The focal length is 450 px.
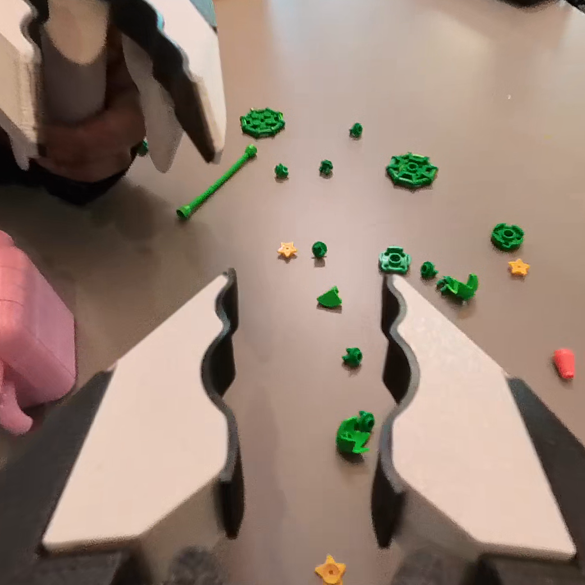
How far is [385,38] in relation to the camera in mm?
375

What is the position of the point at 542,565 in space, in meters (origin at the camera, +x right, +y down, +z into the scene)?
(0.033, 0.036, 0.056)

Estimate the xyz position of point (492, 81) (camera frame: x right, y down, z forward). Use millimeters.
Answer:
(146, -151, 330)

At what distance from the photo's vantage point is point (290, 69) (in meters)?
0.350

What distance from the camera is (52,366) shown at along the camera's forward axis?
0.179 meters

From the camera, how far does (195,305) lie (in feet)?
0.374

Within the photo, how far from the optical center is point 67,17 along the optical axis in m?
0.194

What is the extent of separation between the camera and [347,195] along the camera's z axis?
0.860 feet

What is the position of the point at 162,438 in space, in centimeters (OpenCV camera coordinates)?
(-2.2, 2.5, 7.7)

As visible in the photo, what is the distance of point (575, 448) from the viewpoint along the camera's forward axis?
7.3 centimetres

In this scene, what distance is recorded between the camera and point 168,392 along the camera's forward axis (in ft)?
0.284

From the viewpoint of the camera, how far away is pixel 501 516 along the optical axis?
63 mm
